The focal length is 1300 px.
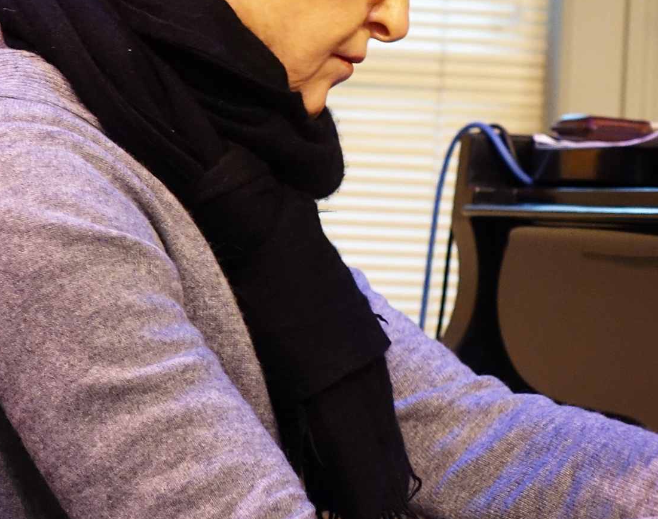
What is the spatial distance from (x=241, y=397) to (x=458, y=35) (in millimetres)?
2258

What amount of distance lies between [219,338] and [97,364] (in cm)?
19

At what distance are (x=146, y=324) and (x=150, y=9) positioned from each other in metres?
0.30

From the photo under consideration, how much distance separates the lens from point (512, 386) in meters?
1.76

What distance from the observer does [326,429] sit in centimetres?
108

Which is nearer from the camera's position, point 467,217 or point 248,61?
point 248,61

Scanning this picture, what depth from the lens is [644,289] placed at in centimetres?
151

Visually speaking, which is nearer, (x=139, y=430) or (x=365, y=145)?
(x=139, y=430)

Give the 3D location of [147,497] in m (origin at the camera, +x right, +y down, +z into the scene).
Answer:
(-0.11, 0.15, 0.82)

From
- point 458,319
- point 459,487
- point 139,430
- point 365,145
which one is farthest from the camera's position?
point 365,145

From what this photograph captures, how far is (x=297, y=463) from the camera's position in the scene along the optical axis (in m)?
1.11

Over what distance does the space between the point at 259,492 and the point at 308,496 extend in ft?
0.92

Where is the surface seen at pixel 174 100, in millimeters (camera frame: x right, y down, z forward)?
(-120, -125, 1014)

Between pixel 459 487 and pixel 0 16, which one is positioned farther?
pixel 459 487

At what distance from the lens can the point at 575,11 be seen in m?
2.92

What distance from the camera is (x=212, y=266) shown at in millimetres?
1009

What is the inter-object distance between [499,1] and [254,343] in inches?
83.2

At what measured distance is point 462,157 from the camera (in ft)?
6.04

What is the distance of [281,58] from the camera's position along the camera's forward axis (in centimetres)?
108

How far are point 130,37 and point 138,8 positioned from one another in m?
0.03

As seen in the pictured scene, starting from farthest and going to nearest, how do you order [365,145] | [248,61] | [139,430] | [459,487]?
[365,145]
[459,487]
[248,61]
[139,430]

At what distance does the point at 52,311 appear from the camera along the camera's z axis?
2.73 feet

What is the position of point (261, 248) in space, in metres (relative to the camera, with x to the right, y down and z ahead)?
(-0.05, -0.01, 1.06)
